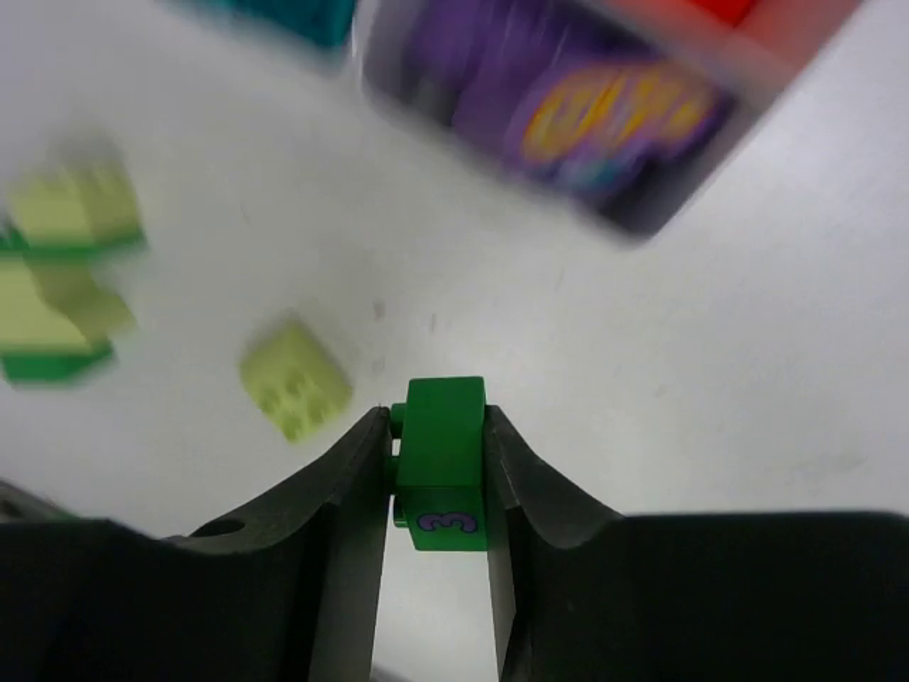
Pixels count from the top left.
Determine the physical width of the pale yellow-green lego near (289,375). [centimeters]
Answer: About 3.6 cm
How far does the camera sit from the pale yellow-green lego near (289,375)? [centimeters]
Answer: About 23.9 cm
